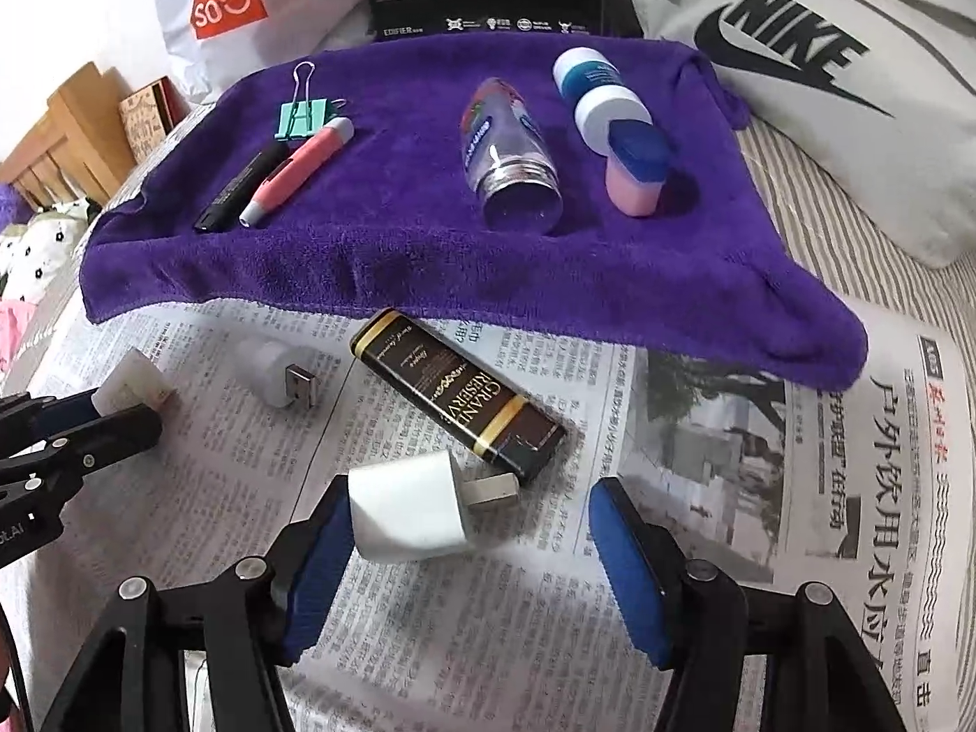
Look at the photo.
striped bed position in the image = (816, 213)
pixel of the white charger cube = (408, 507)
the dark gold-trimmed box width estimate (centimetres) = 2
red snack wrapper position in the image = No red snack wrapper visible
